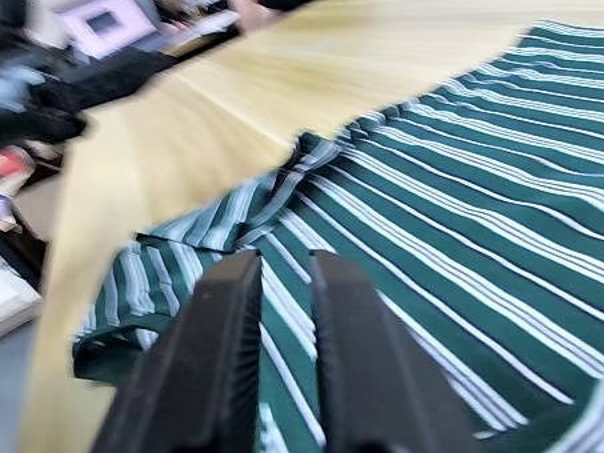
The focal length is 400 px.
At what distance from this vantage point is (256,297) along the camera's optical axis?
80 mm

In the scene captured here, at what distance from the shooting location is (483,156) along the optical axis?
0.244 m

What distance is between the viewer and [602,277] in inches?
6.31

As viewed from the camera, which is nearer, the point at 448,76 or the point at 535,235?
the point at 535,235

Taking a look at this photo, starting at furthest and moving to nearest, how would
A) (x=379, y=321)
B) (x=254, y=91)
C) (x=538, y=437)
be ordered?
(x=254, y=91) > (x=538, y=437) > (x=379, y=321)

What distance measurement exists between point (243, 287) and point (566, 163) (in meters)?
0.205

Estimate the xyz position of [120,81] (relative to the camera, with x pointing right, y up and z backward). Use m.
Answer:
(-0.137, 0.109, -0.301)

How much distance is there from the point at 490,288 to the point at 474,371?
0.128ft

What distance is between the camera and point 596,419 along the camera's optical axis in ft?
0.399

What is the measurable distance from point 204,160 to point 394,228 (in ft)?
0.794

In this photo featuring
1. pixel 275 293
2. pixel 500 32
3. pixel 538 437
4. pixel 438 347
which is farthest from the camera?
pixel 500 32

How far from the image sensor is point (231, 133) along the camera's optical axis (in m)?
0.433

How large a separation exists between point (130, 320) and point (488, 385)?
0.190 metres

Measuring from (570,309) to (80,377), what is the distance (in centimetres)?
24.2

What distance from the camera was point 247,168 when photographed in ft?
1.147

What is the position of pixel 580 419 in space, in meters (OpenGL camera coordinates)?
(0.083, -0.058, -0.124)

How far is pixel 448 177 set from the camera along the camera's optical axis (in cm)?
24.0

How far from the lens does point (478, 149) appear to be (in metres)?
0.250

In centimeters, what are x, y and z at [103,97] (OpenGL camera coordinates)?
(-15.0, 9.7, -30.1)

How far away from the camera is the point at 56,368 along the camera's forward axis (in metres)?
0.242

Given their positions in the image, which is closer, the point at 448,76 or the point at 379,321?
the point at 379,321

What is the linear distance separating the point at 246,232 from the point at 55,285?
0.577ft
